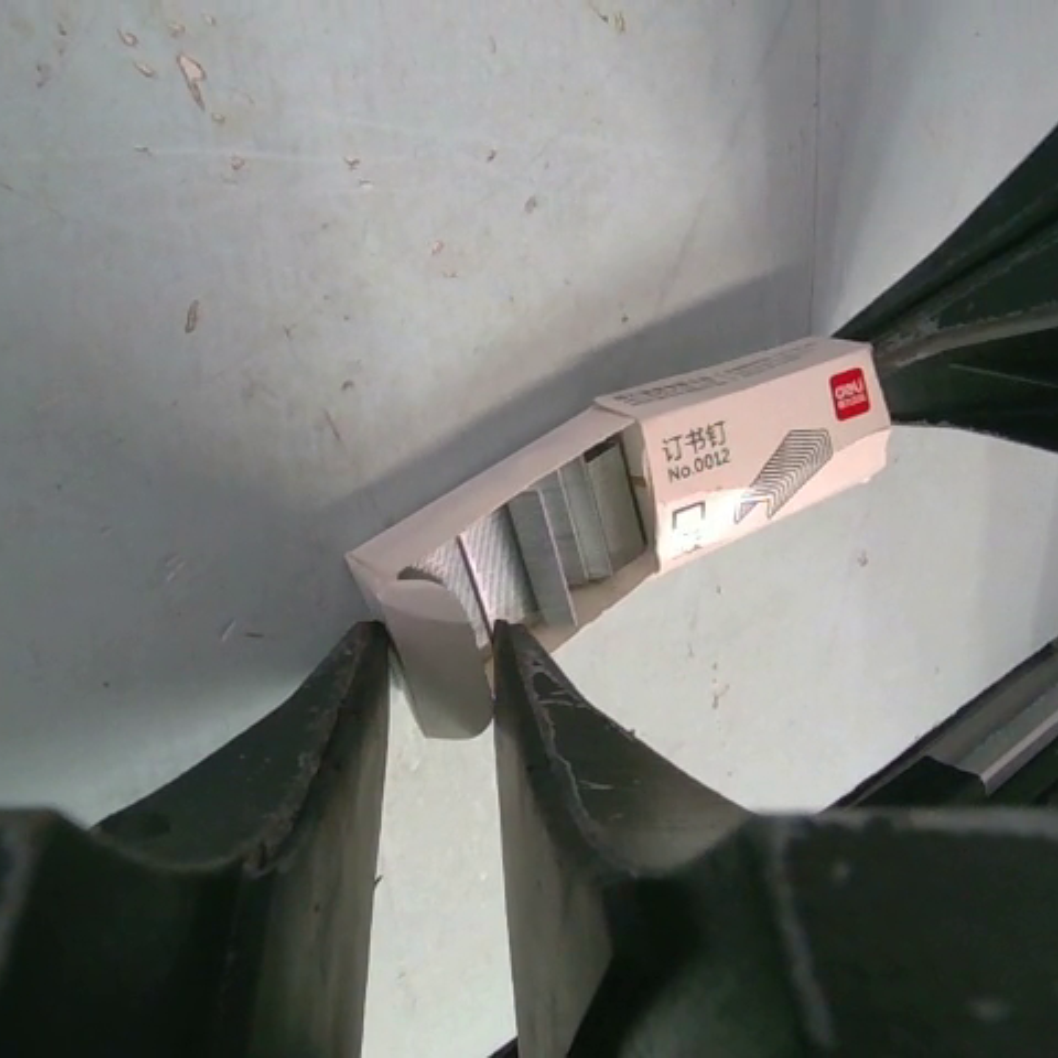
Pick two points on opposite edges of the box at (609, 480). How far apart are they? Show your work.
True span ≈ 3.0 cm
Opposite edges: (572, 420), (665, 570)
Span in the image = √((665 − 572)² + (570 − 420)²) = 176 px
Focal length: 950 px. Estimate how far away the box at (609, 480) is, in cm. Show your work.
Depth = focal length × true span / span in the image = 950 × 3.0 / 176 = 16.2 cm
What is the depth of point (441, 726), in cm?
15.0
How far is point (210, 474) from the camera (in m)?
0.130
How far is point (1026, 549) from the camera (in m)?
0.297
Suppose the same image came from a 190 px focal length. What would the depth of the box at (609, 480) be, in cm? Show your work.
Depth = focal length × true span / span in the image = 190 × 3.0 / 176 = 3.2 cm
